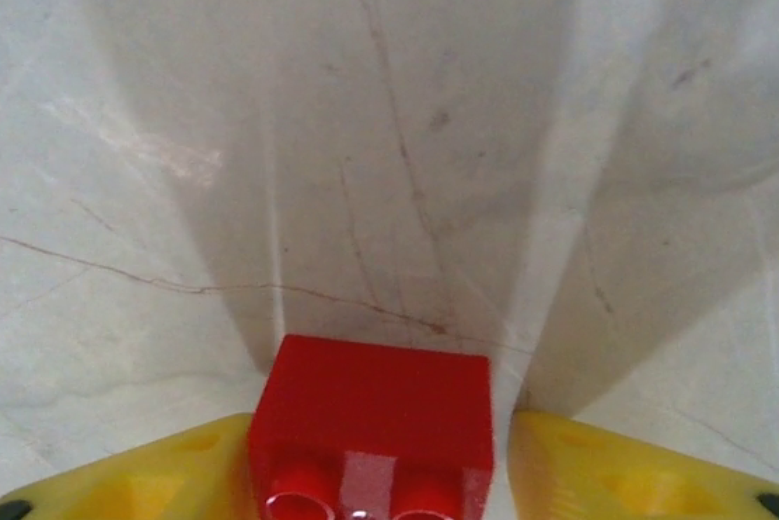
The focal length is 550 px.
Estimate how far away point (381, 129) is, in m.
0.066
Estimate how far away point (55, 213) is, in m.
0.079
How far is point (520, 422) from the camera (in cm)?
8.7
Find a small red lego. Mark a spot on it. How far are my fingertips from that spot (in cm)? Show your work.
Where the fingertips would meet: pixel (387, 440), depth ≈ 9.3 cm
Small red lego: pixel (373, 407), depth ≈ 7.3 cm
Ahead = object depth − fingertip depth = 7.3 − 9.3 = -2.0 cm
Right of the fingertips ≈ -0.2 cm
Down from the fingertips ≈ -1.2 cm
Distance = √(ahead² + right² + down²) = √((-2.0)² + (-0.2)² + (-1.2)²) = 2.3 cm
